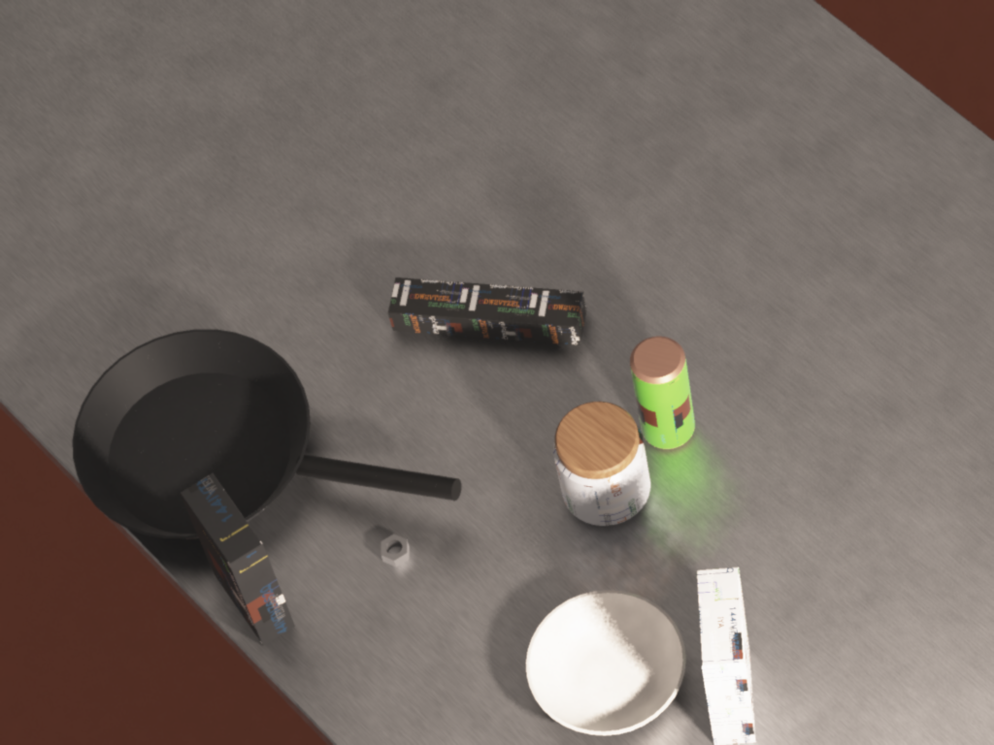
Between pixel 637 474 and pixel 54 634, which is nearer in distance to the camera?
pixel 637 474

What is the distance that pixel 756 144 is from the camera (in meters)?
3.377

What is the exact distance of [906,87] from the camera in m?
3.391

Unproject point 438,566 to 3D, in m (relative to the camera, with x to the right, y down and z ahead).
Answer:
(-0.057, 0.189, 3.168)

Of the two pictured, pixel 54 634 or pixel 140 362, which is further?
pixel 54 634

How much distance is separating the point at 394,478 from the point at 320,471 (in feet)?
0.266

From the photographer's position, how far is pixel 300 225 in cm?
339.6

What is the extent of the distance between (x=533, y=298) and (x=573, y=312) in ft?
0.147

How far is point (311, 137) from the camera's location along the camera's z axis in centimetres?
345.2

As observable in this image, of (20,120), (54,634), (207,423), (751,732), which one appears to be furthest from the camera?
(54,634)

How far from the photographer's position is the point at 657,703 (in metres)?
3.045

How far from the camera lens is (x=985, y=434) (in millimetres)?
3169

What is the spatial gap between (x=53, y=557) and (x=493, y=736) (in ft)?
3.864

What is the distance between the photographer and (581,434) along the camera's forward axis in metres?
3.103

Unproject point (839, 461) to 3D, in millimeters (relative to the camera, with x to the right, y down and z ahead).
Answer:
(333, 86, 3173)

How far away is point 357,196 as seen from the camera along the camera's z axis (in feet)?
11.173

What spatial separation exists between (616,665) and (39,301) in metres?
0.750

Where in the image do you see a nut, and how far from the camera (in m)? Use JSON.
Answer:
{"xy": [391, 543], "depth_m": 3.179}

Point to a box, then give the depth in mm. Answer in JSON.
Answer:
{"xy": [238, 559], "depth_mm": 3004}
